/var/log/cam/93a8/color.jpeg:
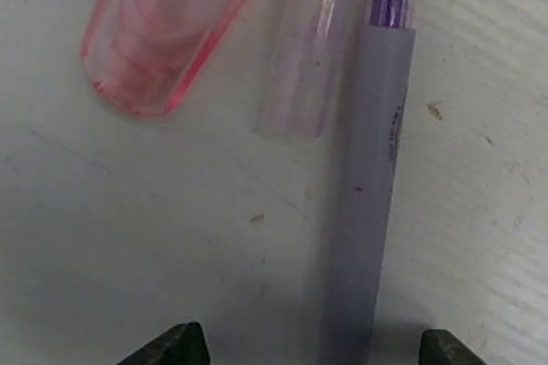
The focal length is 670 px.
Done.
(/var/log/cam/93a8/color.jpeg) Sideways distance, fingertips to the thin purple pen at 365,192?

right 1.2 cm

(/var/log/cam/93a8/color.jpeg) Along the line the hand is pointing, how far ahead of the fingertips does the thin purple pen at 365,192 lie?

approximately 1.3 cm

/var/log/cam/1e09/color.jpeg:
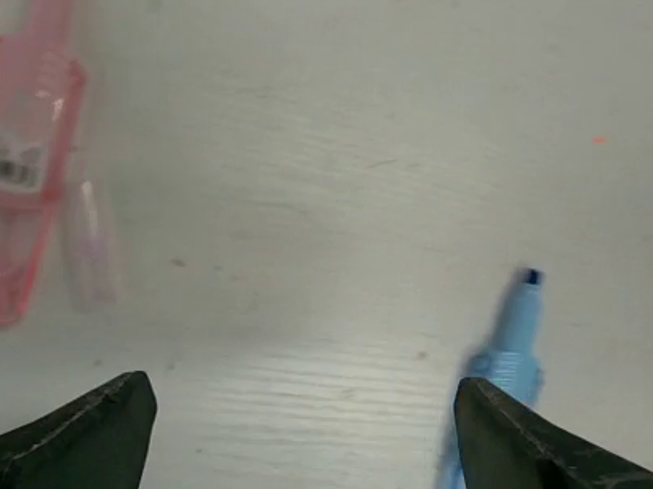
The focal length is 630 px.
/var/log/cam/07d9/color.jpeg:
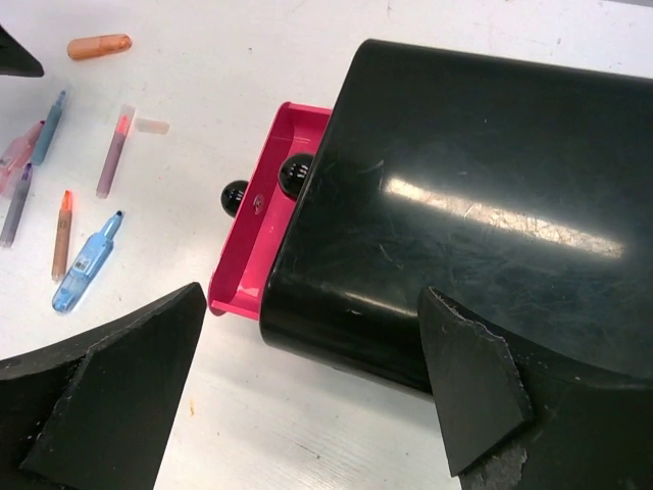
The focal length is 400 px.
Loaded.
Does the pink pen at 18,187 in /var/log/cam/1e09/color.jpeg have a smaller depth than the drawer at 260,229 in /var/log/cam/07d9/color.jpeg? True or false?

true

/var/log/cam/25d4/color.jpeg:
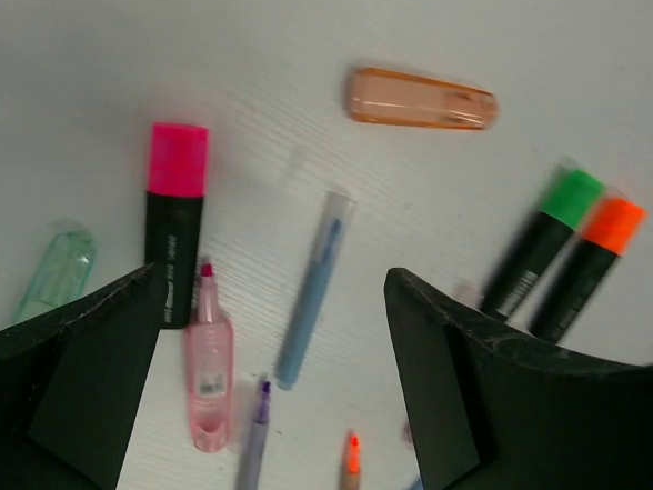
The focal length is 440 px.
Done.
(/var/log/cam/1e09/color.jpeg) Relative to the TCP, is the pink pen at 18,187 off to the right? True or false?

false

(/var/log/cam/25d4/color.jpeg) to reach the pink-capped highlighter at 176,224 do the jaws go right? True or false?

false

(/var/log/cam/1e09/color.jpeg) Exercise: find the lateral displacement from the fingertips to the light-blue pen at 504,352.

right 7.2 cm

